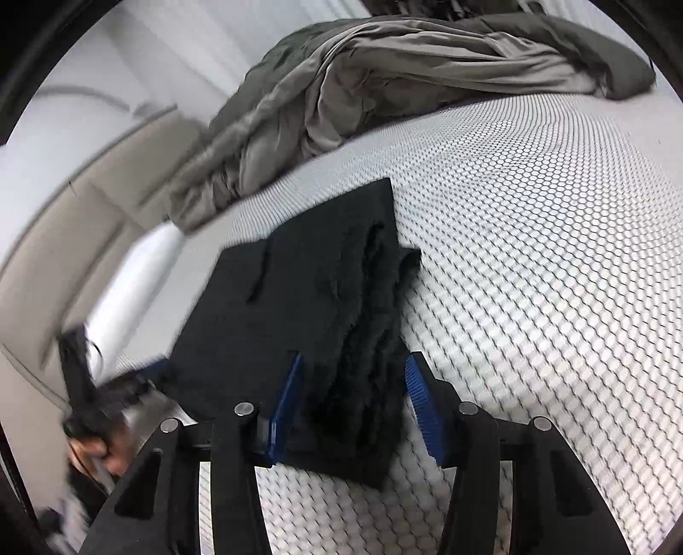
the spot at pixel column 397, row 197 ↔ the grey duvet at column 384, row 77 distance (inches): 15.4
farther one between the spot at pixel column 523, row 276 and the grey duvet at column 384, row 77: grey duvet at column 384, row 77
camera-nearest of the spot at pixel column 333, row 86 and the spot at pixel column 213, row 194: spot at pixel column 333, row 86
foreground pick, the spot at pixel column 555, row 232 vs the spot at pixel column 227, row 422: spot at pixel column 227, row 422
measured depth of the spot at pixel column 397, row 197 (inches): 12.0
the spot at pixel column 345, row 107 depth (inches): 20.4
